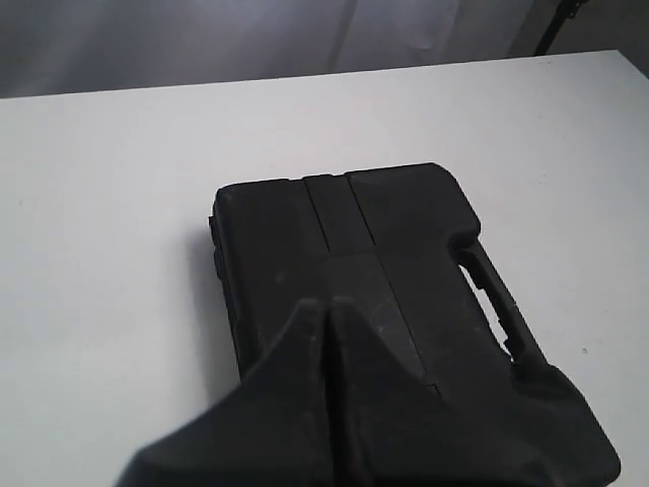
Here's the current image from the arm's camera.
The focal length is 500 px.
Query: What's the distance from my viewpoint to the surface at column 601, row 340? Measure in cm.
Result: 42.8 cm
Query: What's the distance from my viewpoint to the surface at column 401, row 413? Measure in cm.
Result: 6.8 cm
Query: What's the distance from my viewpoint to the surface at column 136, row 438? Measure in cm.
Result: 32.5 cm
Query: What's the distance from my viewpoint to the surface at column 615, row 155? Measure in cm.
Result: 58.1 cm
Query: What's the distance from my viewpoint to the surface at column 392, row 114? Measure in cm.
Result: 56.2 cm
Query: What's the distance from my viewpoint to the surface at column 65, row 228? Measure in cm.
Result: 40.8 cm
